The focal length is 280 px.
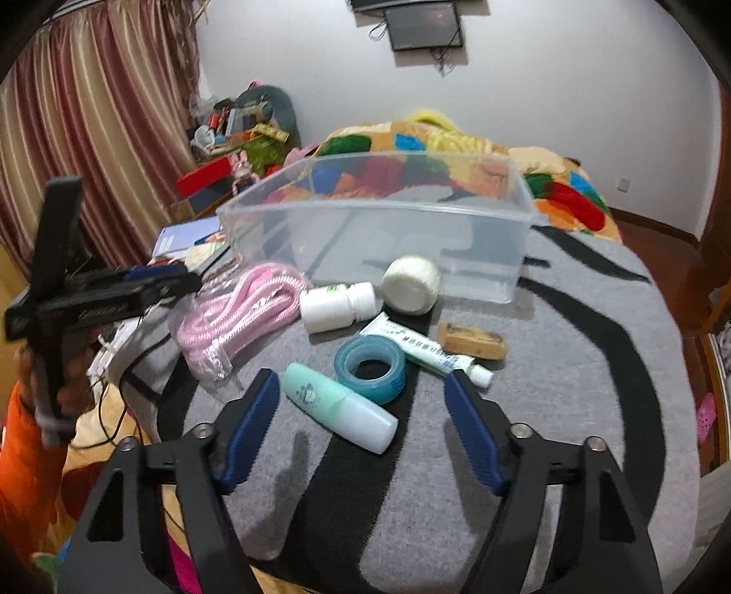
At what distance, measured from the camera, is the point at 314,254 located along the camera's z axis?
0.746 feet

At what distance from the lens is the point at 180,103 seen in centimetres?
135.4

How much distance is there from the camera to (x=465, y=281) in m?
0.191

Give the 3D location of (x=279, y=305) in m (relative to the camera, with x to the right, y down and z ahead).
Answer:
(-0.059, 0.001, 0.205)

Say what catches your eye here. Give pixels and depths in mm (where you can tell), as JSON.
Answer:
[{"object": "white pill bottle", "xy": [338, 304], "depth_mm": 182}, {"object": "brown bar", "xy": [472, 341], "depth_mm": 147}, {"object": "clear plastic bin", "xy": [374, 238]}, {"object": "bag", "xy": [238, 311], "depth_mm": 198}, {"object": "teal tape roll", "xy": [369, 366], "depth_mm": 169}, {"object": "mint roll-on bottle", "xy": [338, 411], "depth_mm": 131}]

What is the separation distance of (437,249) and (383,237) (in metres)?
0.038

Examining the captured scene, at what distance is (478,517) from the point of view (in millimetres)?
91

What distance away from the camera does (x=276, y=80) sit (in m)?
1.420

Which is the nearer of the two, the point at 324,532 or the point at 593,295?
the point at 324,532

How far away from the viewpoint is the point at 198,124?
1575 mm

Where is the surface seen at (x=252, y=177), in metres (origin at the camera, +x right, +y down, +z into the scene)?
(-0.478, -0.571, 1.115)

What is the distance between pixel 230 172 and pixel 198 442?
4.472ft

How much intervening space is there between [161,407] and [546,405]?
0.838 feet

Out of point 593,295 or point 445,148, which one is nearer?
point 593,295

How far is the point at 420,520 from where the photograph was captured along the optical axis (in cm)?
9.7

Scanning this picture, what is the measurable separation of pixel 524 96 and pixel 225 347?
1785mm

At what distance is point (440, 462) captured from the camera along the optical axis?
0.117m
